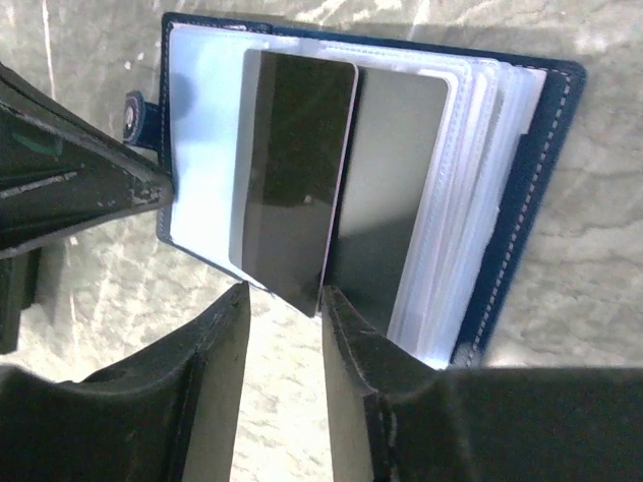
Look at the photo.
Depth to point (x=606, y=124), please. Give it in inches. 4.6 inches
Depth to point (x=385, y=188), please. Give it in inches. 5.2 inches
Depth to point (x=103, y=317), please. Give it in inches. 10.7 inches
Depth to point (x=156, y=68), please. Give it in inches. 7.7 inches
Depth to point (x=69, y=108), please. Give it in inches. 9.4 inches
Depth to point (x=139, y=122), please. Give it in inches. 6.5 inches
Depth estimate for point (x=88, y=118), please. Give it in inches. 9.1 inches
